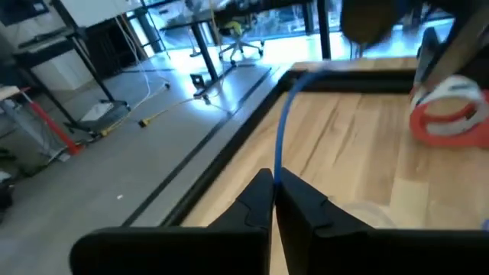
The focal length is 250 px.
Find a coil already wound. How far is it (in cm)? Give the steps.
Pixel: (459, 129)
Edges: (449, 77), (449, 146)
Apparent size = 146 - 77 = 69 px
Actual size ≈ 9.6 cm
Depth = focal length * actual size / apparent size = 250 * 9.6 / 69 = 34.8 cm
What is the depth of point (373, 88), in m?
0.51
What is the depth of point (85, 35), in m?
2.49
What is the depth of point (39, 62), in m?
2.38
